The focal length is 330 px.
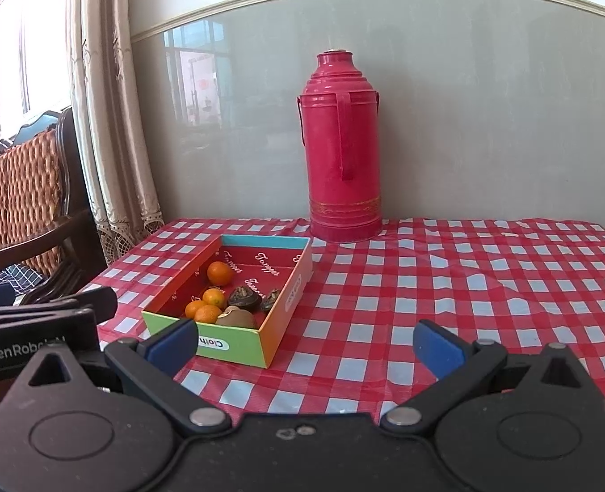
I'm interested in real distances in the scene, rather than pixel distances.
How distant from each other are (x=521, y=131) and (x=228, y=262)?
0.671 m

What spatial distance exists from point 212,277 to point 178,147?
1.579 feet

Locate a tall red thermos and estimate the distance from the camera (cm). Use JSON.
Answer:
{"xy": [344, 150], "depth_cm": 55.6}

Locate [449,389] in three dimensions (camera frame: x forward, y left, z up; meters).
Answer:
(0.064, -0.033, -0.032)

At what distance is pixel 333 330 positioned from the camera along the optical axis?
16.16 inches

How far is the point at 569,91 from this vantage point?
1.631ft

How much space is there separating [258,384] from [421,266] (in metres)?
0.329

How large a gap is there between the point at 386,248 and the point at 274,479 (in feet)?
1.895

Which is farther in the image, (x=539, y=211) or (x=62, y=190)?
(x=62, y=190)

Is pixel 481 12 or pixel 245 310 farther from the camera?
pixel 481 12

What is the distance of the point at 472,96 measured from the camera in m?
0.583

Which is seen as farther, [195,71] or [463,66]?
[195,71]

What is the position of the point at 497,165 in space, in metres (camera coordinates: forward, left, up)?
(0.625, -0.430, 0.177)

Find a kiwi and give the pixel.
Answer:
(236, 320)

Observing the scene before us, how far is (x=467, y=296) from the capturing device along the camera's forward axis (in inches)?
16.99

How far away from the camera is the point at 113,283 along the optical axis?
556 millimetres

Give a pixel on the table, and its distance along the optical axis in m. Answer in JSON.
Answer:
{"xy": [515, 297], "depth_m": 0.405}

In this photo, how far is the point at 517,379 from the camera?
0.242ft

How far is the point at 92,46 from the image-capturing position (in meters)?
0.600

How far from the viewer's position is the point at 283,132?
2.401 feet
